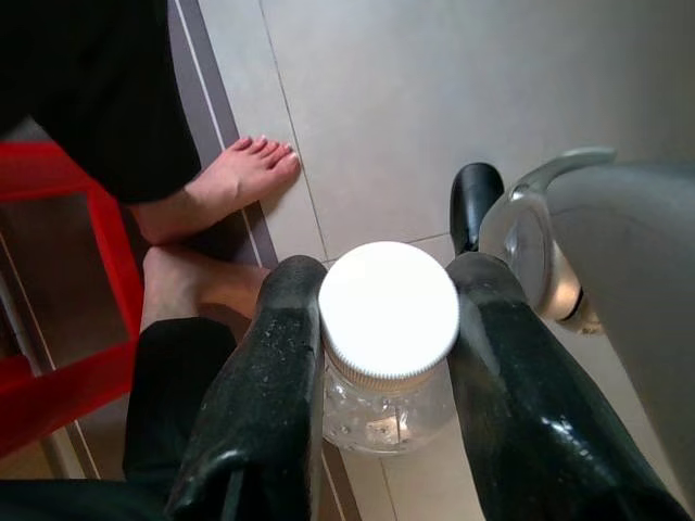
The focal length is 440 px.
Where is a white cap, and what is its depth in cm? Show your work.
Location: (387, 297)
Edge pixels: (379, 242), (401, 388)
Size in pixels = √((401 − 379)² + (388 − 242)²) = 148 px
Physical size ≈ 2.8 cm
Distance = focal length × physical size / size in pixels = 440 × 2.8 / 148 = 8.3 cm
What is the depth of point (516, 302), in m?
0.078
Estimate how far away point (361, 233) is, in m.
0.645
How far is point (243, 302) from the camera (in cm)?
64.4
